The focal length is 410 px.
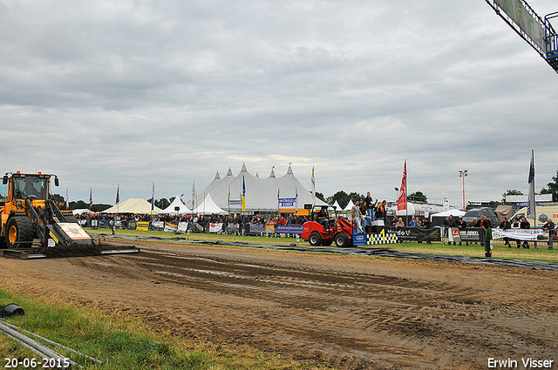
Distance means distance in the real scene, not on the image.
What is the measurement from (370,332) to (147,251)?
44.6ft

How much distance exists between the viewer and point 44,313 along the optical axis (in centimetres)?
586

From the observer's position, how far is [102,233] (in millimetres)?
31422

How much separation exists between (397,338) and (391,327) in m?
0.45

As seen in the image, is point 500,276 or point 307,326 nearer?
point 307,326

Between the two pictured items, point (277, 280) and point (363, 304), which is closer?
point (363, 304)

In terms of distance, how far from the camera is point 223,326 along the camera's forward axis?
5.68 meters

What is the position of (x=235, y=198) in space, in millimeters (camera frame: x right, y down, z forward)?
(-5145, 1663, 49219)

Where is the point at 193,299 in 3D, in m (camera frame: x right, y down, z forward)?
(-1.51, 2.05, 7.35)

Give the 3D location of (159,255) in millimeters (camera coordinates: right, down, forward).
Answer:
(-4453, 2623, 15336)

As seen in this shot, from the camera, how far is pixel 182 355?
14.1 feet

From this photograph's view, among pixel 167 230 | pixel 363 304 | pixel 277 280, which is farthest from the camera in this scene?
pixel 167 230

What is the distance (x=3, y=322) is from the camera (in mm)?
5250

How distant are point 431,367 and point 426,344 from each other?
28.9 inches

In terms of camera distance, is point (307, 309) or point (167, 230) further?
point (167, 230)

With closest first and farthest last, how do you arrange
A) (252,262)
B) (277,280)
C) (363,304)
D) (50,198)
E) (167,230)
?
(363,304), (277,280), (252,262), (50,198), (167,230)

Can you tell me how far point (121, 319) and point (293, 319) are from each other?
2.45 meters

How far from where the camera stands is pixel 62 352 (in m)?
4.26

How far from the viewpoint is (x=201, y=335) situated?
5.22 meters

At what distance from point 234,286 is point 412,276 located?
4.52 m

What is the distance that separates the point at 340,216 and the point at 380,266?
25.3 feet

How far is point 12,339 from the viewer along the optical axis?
461 cm

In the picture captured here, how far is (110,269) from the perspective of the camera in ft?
37.3
